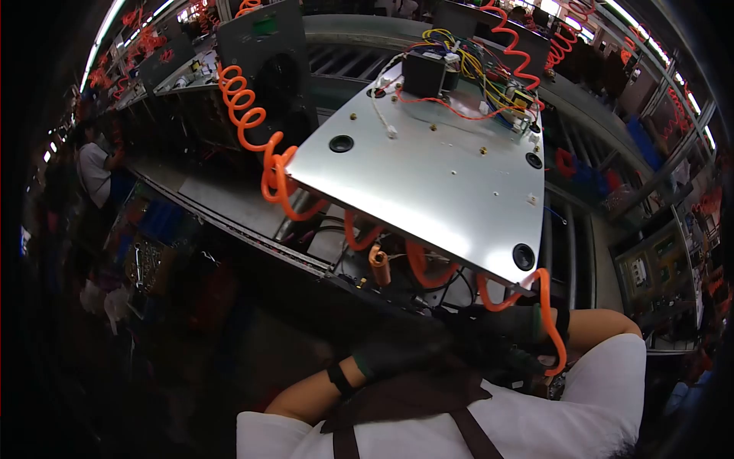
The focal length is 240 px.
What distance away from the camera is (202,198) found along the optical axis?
70.3 cm

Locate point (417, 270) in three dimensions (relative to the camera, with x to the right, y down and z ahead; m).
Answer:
(0.037, 0.041, 0.228)

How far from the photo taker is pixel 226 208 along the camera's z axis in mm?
714

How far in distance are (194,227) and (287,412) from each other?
0.71m

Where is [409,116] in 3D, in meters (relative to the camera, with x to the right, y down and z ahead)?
(0.040, -0.156, 0.296)

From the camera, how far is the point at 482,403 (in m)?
0.20

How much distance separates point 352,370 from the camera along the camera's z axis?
32.8 cm

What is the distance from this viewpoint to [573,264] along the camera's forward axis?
2.277 ft

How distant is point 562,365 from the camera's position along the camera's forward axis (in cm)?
16.2

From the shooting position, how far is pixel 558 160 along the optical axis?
2.701 ft

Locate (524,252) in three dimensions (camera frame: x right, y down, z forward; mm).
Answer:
(151, 25, 213)

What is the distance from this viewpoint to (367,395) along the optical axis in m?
0.26

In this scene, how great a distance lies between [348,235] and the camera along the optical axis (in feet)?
0.76
